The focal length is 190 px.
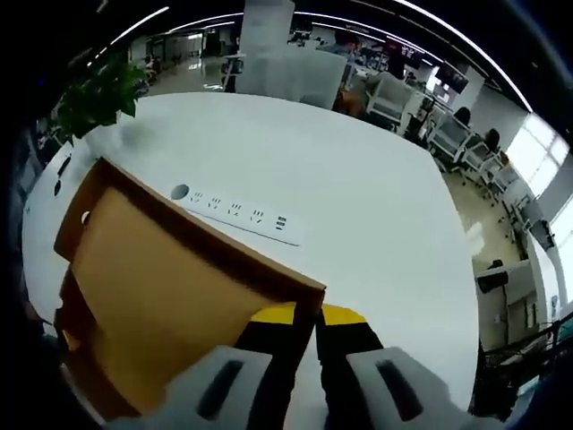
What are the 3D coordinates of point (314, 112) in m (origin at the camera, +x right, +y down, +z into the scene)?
(0.055, -0.394, 0.623)

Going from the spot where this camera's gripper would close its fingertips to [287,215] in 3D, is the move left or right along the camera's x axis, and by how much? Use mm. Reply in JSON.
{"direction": "left", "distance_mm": 32}

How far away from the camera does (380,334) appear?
225 mm

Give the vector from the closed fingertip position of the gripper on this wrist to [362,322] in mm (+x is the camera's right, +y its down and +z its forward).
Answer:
(20, -3, -47)

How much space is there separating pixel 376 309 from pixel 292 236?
18.0 centimetres

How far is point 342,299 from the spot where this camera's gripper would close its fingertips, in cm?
15.1

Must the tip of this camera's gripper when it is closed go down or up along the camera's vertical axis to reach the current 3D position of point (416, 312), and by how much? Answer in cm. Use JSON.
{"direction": "down", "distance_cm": 10.6}

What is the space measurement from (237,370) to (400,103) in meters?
2.519

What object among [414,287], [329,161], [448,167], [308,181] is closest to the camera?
[414,287]

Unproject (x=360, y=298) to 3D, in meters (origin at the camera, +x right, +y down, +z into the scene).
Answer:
(0.092, 0.122, 0.258)

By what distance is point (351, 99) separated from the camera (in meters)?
1.891

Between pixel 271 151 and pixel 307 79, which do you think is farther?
pixel 307 79

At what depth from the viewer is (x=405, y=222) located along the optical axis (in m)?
0.366

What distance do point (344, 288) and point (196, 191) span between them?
0.316 metres

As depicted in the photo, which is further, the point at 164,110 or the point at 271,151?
the point at 164,110

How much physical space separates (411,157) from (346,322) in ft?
2.186

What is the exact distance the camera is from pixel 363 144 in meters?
0.530

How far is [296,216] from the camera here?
32.9cm

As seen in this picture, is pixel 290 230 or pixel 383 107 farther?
pixel 383 107

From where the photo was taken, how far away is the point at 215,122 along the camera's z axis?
493mm

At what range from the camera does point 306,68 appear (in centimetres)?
62.9

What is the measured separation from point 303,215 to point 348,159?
23.3cm

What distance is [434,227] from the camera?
0.377 metres

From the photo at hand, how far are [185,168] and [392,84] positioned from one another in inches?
90.84

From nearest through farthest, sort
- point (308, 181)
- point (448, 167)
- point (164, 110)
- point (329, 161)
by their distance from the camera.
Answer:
point (308, 181), point (329, 161), point (164, 110), point (448, 167)

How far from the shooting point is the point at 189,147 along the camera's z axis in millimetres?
403

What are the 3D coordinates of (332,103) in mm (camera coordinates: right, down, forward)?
(141, -495, 699)
